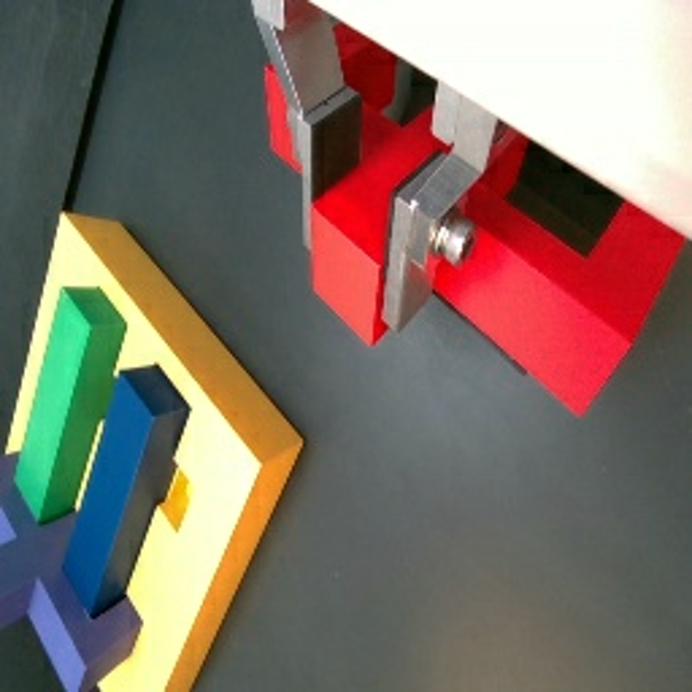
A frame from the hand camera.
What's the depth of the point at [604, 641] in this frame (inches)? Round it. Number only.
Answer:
9
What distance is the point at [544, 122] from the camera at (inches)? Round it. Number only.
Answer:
3
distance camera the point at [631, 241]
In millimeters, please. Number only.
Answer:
146
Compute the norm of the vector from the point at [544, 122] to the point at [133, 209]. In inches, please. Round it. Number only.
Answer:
15
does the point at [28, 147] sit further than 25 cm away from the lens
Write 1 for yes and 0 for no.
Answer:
1
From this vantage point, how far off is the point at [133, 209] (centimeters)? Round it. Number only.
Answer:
37
